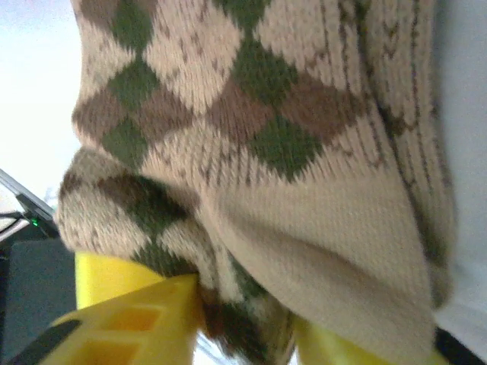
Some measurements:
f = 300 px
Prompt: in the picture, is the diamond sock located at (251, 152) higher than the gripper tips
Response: yes

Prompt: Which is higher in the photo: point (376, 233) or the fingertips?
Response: point (376, 233)

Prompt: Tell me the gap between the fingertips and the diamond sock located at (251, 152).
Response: 47 millimeters

